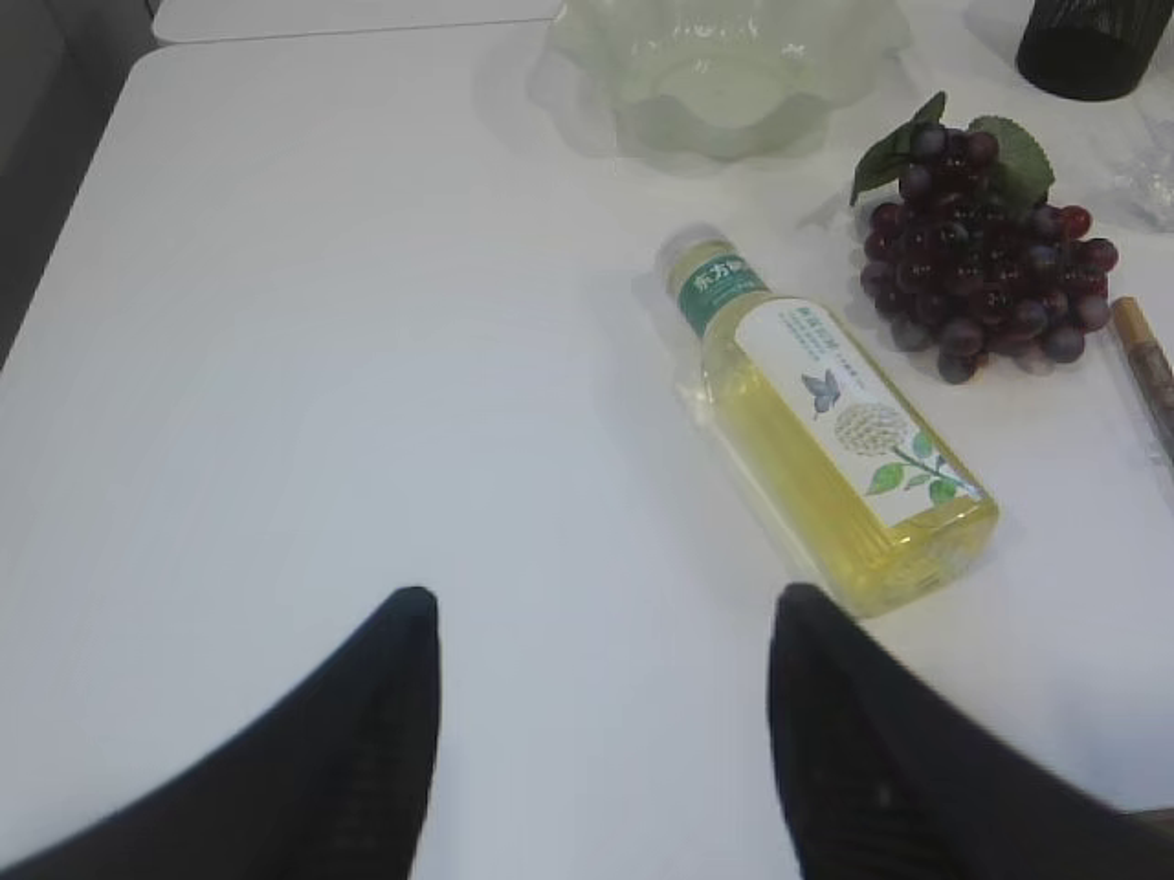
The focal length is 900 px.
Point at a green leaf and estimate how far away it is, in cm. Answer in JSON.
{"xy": [1020, 178], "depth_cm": 47.3}
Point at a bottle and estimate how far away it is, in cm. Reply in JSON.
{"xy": [890, 514], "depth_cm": 33.4}
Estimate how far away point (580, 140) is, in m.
0.578
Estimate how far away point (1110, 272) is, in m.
0.490
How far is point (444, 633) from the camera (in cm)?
37.4
